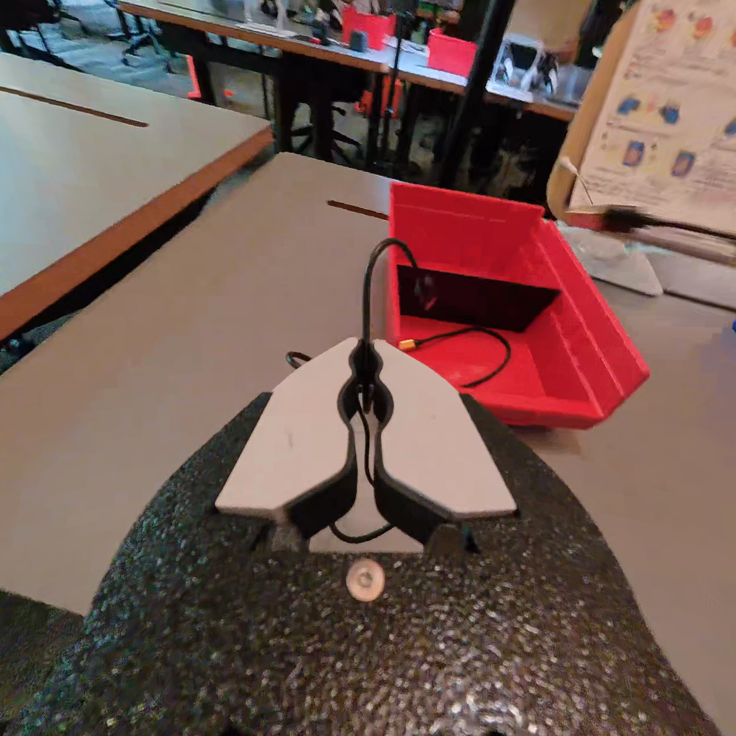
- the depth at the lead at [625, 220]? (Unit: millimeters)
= 416
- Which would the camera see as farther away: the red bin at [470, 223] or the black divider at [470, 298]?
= red bin
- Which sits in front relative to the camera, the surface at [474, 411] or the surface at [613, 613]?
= surface at [613, 613]
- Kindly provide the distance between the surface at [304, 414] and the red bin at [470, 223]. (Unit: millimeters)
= 436
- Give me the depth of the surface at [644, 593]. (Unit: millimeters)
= 246
